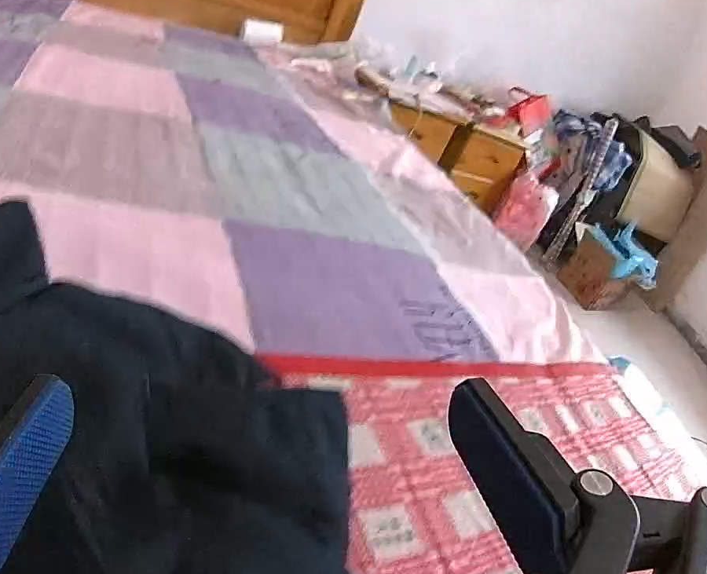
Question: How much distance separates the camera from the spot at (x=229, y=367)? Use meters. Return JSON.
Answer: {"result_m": 0.319}

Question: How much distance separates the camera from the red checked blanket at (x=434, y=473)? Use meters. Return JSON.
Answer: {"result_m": 0.368}

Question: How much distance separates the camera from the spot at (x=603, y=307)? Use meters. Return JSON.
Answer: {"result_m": 2.415}

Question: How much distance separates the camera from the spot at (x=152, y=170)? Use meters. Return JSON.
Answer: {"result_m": 0.545}

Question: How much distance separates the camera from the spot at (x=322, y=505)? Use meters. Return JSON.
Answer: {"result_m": 0.232}

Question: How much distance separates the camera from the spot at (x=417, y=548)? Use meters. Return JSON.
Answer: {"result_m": 0.303}

